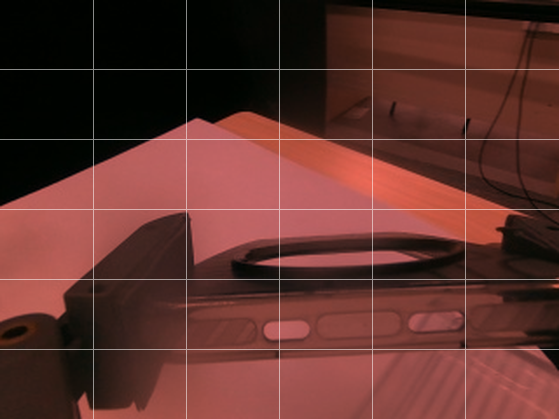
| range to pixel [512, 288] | 70 mm |
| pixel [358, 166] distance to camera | 549 mm |
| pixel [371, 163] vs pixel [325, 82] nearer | pixel [371, 163] |
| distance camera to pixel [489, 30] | 1212 mm |
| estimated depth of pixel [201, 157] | 588 mm |
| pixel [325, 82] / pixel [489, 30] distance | 585 mm |
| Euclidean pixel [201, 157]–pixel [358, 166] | 237 mm |
